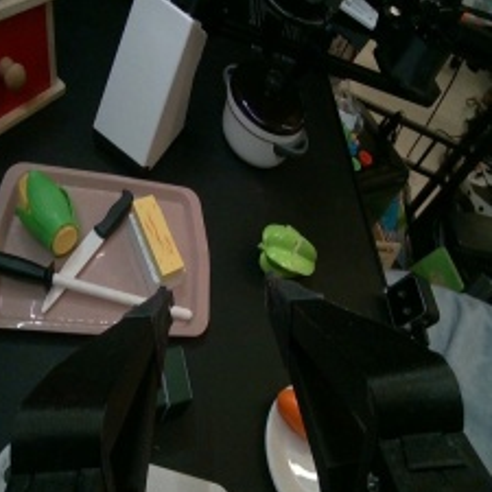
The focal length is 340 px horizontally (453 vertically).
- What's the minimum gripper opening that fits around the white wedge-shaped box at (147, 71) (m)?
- 0.099 m
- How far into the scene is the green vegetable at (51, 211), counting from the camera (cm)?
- 34.2 cm
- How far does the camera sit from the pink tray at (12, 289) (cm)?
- 33.4 cm
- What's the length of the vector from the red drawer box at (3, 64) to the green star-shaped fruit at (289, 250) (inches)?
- 14.2 in
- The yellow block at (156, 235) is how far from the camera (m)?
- 0.376 m
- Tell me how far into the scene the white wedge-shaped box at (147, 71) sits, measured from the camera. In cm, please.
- 40.5 cm
